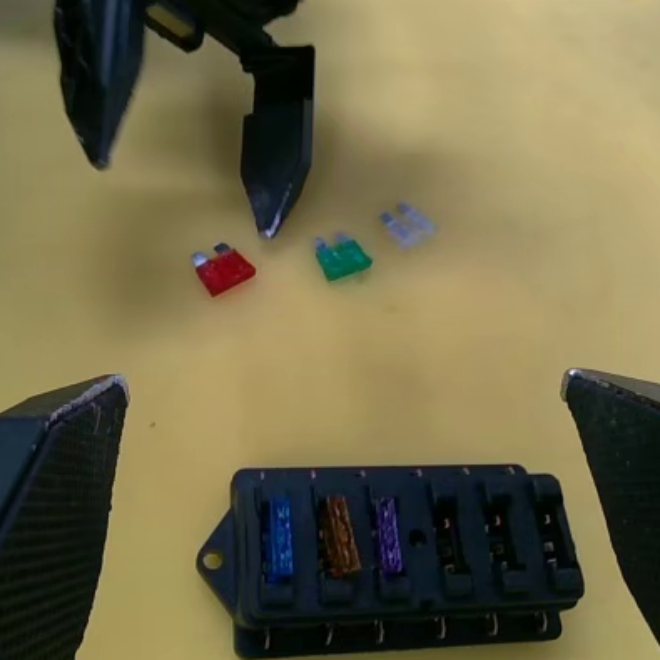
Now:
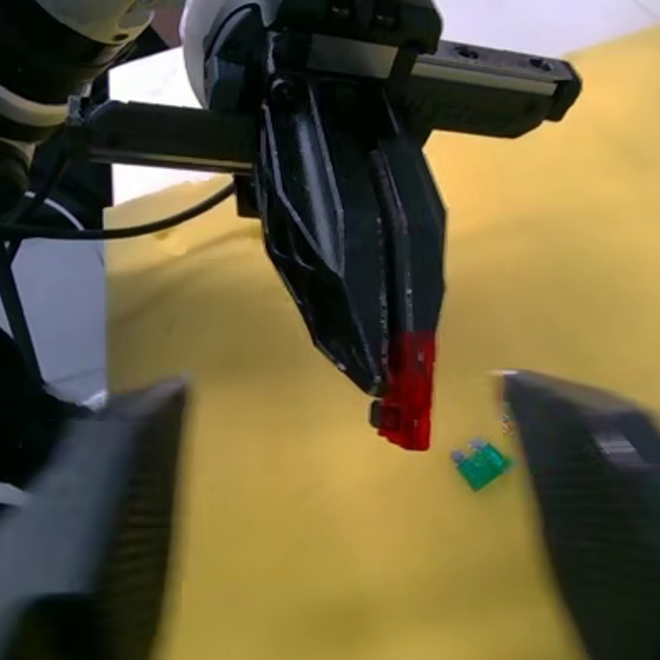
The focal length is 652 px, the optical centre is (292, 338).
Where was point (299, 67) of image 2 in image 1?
out of view
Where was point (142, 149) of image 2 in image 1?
out of view
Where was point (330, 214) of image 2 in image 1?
moved
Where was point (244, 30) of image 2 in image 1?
out of view
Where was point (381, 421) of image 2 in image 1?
on the gripper
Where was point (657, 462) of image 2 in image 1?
on the gripper
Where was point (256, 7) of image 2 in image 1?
out of view
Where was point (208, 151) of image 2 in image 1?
out of view
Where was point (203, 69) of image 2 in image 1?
out of view
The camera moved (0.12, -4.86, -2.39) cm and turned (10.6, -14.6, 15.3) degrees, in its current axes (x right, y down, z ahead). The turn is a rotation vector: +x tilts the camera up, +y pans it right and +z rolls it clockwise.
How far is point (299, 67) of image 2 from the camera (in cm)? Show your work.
In image 1: out of view, so can't triangulate
Depth by eye ≈ 13.8 cm
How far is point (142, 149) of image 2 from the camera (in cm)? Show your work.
In image 1: out of view, so can't triangulate
Depth by eye ≈ 15.4 cm
